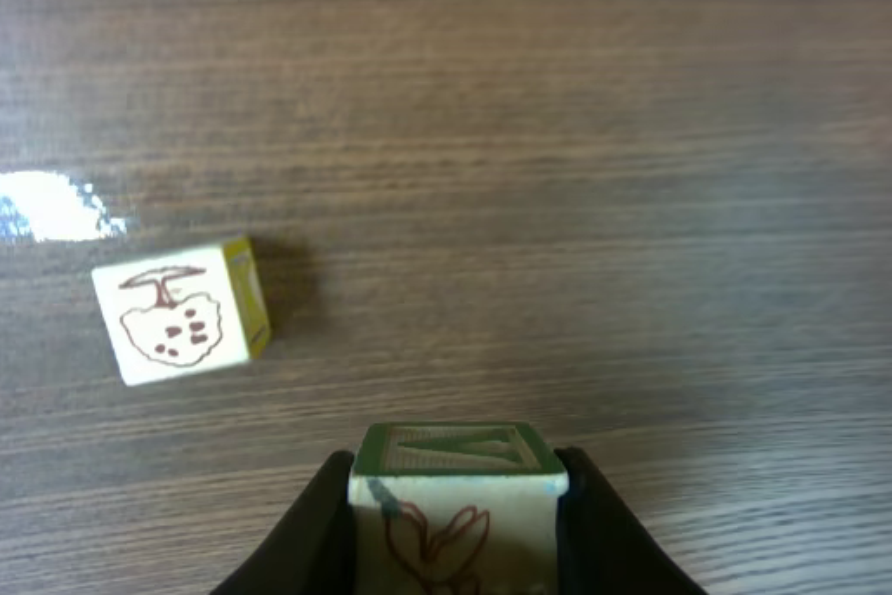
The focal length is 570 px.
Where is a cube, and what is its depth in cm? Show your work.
Location: (179, 299)
Endpoints: (170, 254), (196, 372)
Apparent size = √((196 - 170)² + (372 - 254)²) = 121 px
True size ≈ 2.9 cm
Distance from the camera = focal length × true size / apparent size = 570 × 2.9 / 121 = 13.7 cm
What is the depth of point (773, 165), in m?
0.181
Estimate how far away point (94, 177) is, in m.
0.153
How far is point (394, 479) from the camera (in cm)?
7.5
